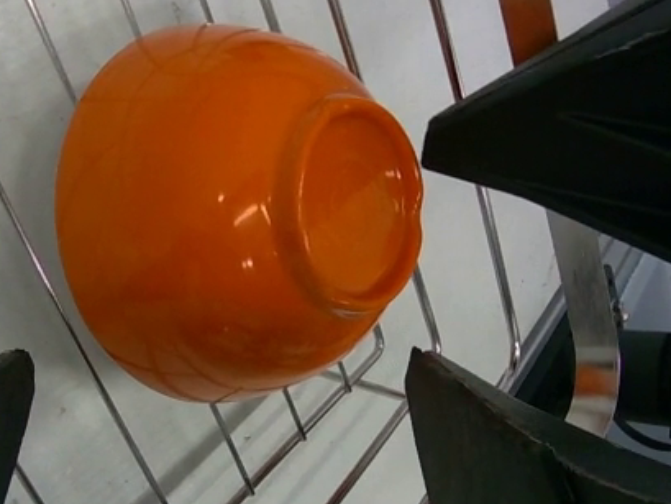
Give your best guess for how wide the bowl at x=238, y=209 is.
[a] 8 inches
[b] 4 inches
[b]
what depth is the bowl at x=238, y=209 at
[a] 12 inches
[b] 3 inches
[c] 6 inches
[c]
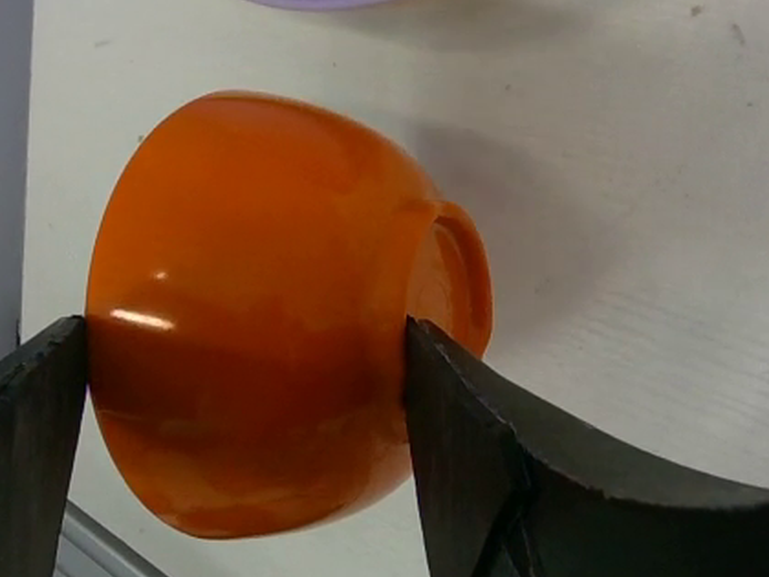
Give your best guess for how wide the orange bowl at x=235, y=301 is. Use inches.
3 inches
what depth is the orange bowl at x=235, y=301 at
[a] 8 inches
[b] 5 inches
[b]
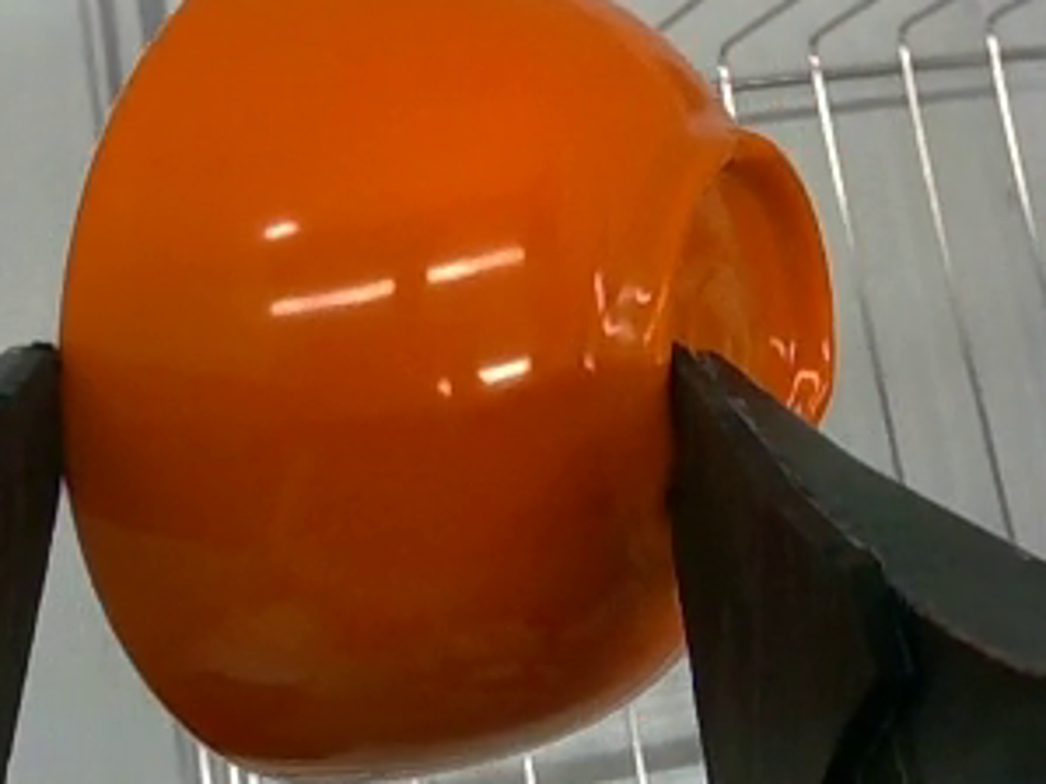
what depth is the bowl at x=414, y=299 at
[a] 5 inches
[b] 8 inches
[a]
